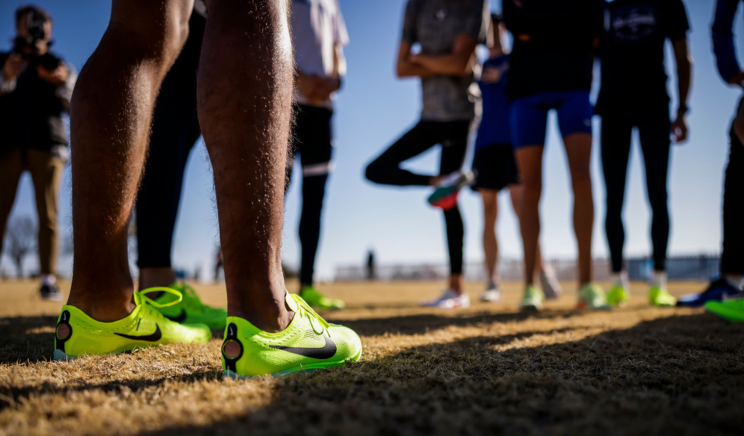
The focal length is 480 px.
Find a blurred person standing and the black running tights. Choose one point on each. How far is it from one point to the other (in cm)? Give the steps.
Blurred person standing: at (500, 166), depth ≈ 269.9 cm
Black running tights: at (168, 154), depth ≈ 129.5 cm
Offset in the image plane ≈ 126.4 cm
Depth offset = 269.9 - 129.5 = 140.4 cm
Total distance = sqrt(offset in the image plane^2 + depth offset^2) = sqrt(126.4^2 + 140.4^2) = 188.9 cm
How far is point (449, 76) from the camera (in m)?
2.114
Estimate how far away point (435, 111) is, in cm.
207.4
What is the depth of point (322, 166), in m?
2.089
